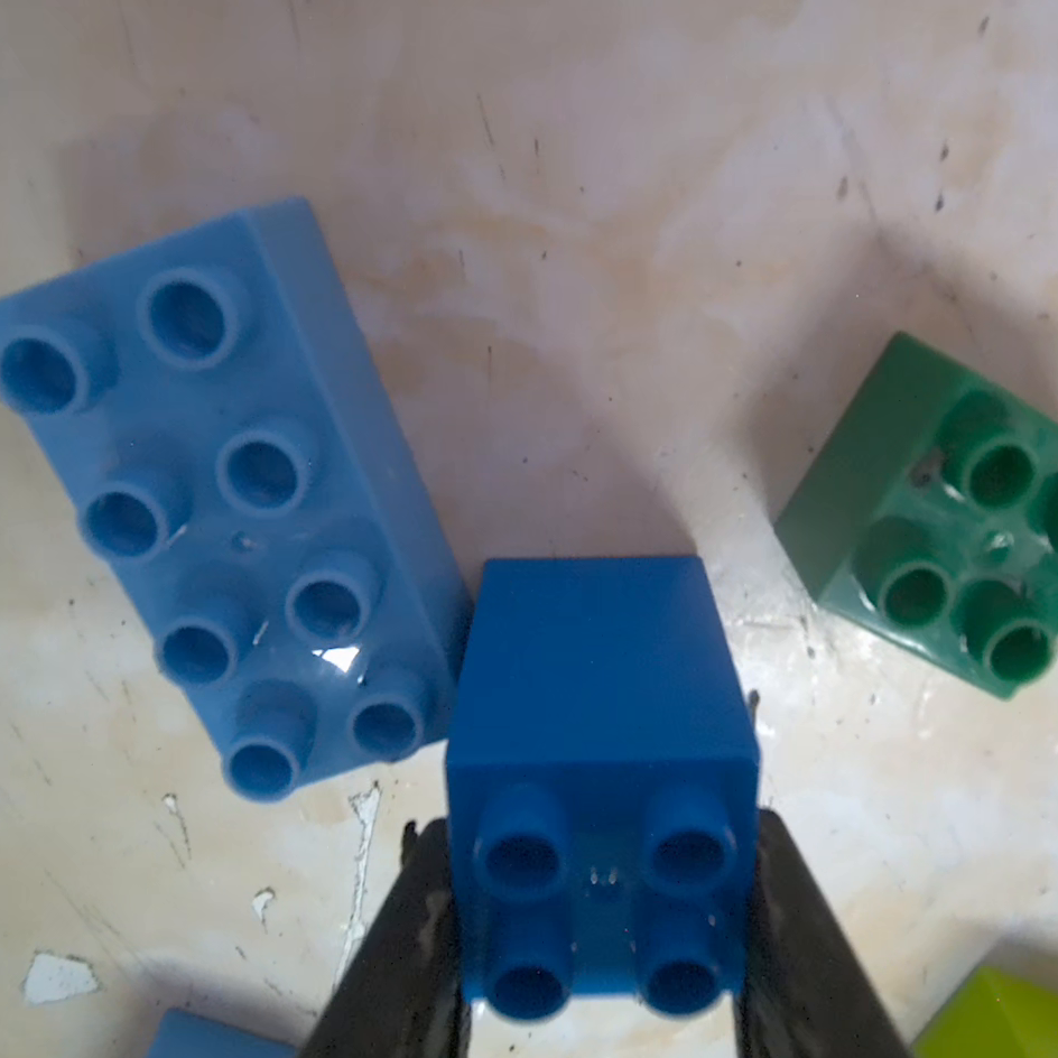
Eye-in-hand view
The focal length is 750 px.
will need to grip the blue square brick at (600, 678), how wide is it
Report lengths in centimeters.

About 3.1 centimeters.

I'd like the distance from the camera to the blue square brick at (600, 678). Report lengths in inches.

3.3 inches or so.

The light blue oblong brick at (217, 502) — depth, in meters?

Depth: 0.078 meters.

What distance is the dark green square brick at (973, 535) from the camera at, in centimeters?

It's 8.8 centimeters away.

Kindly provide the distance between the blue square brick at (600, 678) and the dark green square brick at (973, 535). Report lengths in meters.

About 0.046 meters, straight-line.

